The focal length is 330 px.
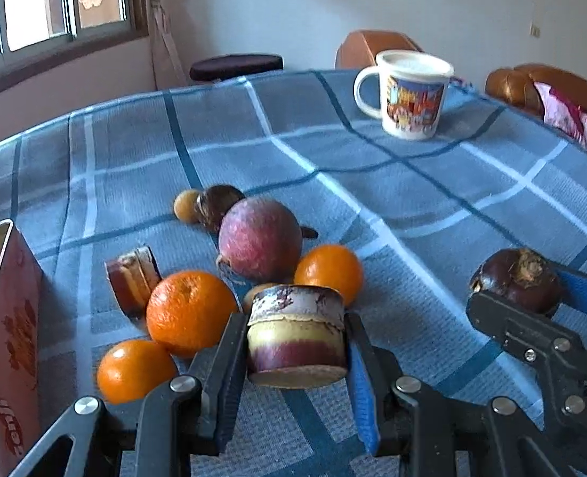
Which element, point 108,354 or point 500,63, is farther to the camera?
point 500,63

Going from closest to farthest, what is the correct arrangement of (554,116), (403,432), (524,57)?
1. (403,432)
2. (554,116)
3. (524,57)

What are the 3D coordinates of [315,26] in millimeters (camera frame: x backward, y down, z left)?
(-2079, -1581, -166)

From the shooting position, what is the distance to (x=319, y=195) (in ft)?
0.89

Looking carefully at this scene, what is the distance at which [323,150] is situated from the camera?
0.35m

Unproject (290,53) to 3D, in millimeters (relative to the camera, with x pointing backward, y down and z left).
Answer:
(-2233, -1415, 23)

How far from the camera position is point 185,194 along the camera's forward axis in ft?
0.80

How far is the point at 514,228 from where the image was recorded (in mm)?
238

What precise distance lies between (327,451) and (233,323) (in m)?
0.07

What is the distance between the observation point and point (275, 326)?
98mm

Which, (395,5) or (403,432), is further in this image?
(395,5)

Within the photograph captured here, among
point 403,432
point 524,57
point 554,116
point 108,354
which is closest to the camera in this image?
point 403,432

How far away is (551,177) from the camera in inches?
10.71

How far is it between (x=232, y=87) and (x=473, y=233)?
1.082 feet

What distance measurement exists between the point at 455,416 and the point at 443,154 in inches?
13.50

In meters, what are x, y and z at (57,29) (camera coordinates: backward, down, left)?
(-1.120, -1.105, 1.246)

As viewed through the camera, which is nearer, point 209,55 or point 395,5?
point 395,5

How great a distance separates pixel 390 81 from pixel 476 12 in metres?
2.55

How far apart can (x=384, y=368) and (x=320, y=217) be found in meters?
0.17

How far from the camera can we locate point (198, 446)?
64 mm

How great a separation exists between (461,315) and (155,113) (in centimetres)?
37.3

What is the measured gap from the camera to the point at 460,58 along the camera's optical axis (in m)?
2.11

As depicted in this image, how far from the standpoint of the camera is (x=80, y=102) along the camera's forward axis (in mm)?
1353
